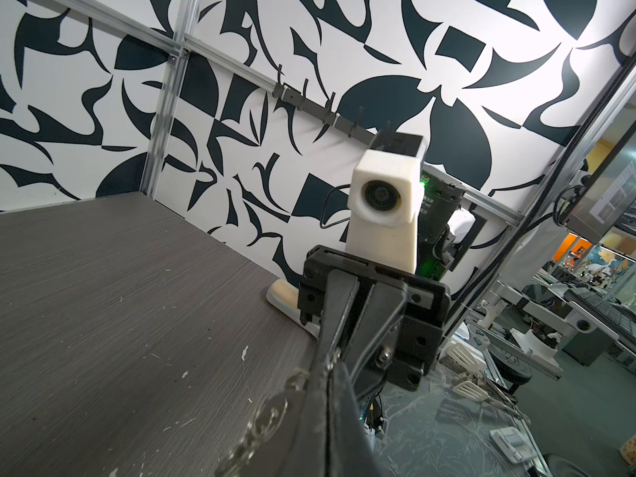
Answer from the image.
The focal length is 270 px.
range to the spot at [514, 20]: 56 centimeters
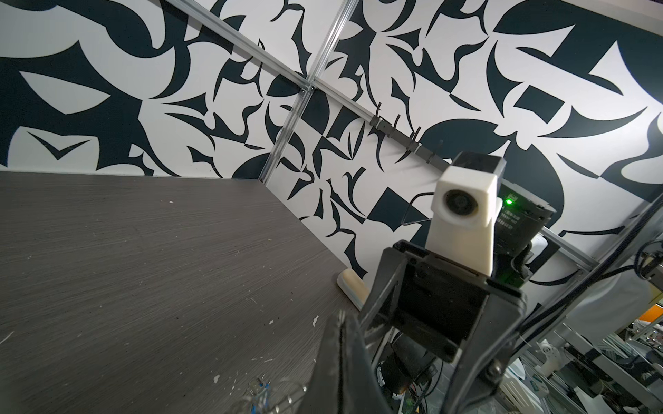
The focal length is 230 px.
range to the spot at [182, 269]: 46 centimeters
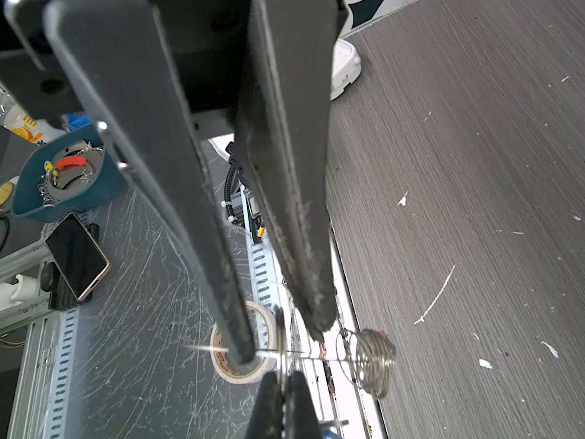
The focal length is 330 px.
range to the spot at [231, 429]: 42 centimeters
